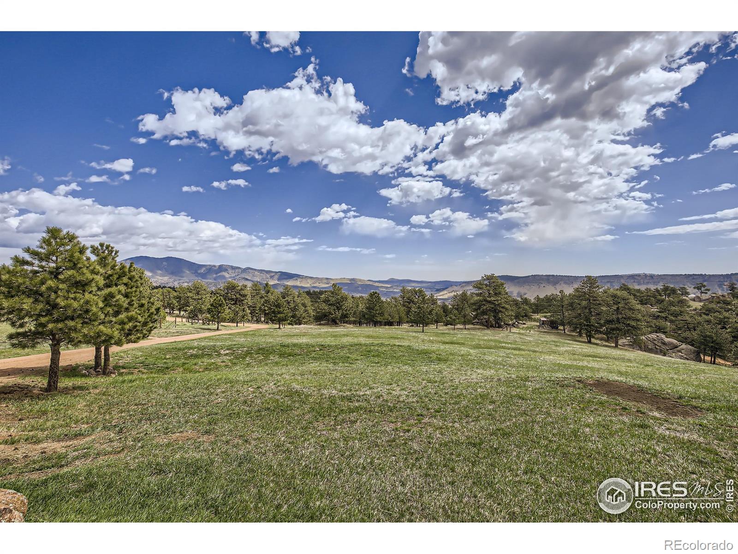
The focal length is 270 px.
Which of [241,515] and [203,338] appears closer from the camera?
[241,515]

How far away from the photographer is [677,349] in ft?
202

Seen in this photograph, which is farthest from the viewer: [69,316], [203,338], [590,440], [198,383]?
[203,338]

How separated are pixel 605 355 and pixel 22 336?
59874mm

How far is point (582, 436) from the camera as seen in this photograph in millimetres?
11867

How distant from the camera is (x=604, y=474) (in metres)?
9.14

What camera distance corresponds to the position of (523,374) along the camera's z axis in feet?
78.5

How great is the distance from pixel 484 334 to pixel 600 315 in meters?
31.8

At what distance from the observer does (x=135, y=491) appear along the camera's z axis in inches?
302

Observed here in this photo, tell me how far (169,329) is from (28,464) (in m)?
65.3

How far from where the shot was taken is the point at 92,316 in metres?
17.4

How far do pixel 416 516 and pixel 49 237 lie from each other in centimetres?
2450

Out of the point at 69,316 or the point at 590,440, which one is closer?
the point at 590,440

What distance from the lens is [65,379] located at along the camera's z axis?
20.5 metres

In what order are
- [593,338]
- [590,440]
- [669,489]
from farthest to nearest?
[593,338] > [590,440] > [669,489]

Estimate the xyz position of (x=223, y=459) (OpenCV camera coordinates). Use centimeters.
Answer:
(-521, 651, 982)

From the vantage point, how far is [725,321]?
62719mm

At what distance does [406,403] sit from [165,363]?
25113 mm

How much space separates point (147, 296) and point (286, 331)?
28.6m

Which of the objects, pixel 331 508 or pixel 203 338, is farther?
pixel 203 338

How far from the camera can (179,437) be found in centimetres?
1164

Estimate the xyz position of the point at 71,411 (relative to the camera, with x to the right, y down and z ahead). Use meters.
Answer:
(-15.59, 7.05, 14.39)

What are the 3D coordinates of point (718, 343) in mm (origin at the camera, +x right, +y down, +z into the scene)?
(69723, 13208, 54750)
